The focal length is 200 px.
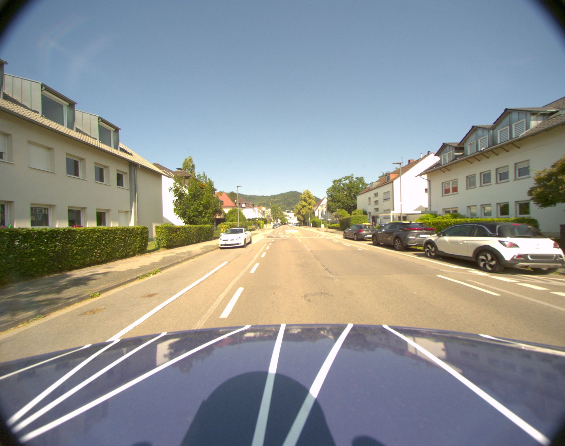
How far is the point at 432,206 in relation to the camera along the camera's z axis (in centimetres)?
2248

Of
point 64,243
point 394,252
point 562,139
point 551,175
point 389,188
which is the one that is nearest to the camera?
point 64,243

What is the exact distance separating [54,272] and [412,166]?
3704cm

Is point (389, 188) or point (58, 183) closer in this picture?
point (58, 183)

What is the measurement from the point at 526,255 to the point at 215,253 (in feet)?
41.3

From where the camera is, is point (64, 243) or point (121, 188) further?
point (121, 188)

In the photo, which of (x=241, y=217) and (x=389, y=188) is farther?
(x=241, y=217)

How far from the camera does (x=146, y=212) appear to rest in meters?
17.5

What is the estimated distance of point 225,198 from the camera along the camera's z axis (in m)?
64.3

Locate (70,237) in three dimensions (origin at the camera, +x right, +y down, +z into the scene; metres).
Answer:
(-7.31, 0.41, 6.80)

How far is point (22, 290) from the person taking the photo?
5.32 metres

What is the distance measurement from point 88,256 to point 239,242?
701cm

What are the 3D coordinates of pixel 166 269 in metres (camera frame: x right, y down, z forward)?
(-4.55, 1.73, 7.70)

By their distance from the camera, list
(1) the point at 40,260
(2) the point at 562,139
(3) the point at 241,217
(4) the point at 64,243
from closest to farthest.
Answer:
(1) the point at 40,260 < (4) the point at 64,243 < (2) the point at 562,139 < (3) the point at 241,217

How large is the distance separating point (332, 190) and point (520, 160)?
44856 millimetres

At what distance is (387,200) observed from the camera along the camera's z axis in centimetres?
3227

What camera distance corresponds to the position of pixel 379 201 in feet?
115

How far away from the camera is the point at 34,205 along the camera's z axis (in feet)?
31.7

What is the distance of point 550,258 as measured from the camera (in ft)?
17.2

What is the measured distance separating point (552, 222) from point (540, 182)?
16.0ft

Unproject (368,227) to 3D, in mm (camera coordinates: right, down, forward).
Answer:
(6818, 164, 16017)

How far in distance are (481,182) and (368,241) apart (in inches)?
459

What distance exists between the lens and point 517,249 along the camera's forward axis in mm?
5309
